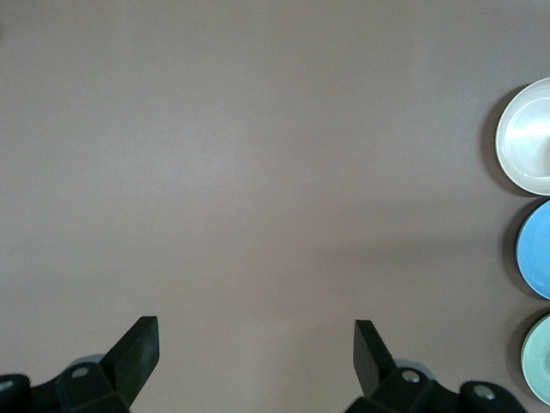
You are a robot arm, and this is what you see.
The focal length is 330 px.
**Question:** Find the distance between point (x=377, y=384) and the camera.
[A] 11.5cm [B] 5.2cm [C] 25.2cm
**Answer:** A

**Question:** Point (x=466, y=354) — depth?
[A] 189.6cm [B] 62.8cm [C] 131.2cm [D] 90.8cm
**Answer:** B

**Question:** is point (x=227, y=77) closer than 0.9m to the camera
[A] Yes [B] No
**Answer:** A

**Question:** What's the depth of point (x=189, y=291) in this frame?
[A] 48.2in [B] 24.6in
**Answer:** B

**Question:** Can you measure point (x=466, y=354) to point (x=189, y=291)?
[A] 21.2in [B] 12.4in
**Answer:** A

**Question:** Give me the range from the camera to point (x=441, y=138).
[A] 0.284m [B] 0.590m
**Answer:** B

